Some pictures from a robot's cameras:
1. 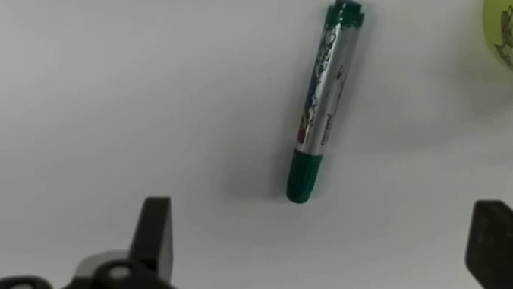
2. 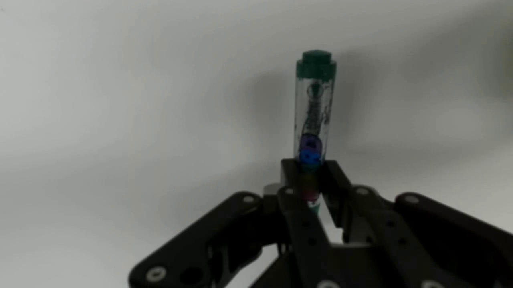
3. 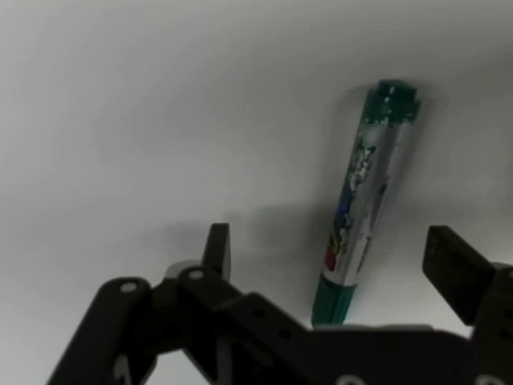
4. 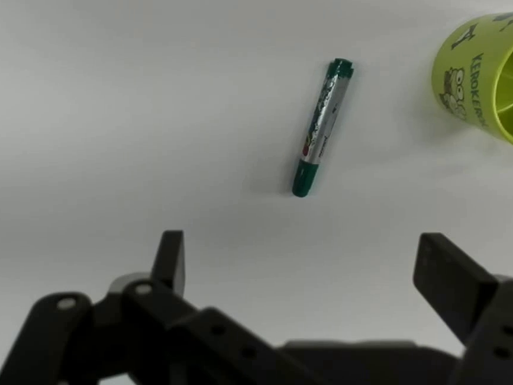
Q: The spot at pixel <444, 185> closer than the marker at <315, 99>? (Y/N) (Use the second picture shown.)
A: N.
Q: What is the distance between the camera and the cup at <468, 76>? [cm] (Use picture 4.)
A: 31.1 centimetres.
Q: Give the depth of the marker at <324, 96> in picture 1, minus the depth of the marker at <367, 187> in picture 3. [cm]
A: 15.9 centimetres.
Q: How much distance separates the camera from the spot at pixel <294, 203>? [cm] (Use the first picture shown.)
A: 35.4 centimetres.
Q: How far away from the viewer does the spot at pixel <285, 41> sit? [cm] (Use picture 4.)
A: 35.6 centimetres.
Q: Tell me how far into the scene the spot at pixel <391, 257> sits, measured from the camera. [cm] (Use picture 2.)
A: 8.1 centimetres.
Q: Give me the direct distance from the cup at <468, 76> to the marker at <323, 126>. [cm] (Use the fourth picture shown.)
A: 10.8 centimetres.
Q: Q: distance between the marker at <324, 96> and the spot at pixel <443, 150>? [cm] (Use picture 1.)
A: 8.5 centimetres.
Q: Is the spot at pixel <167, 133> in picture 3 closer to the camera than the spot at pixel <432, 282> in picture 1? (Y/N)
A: Y.
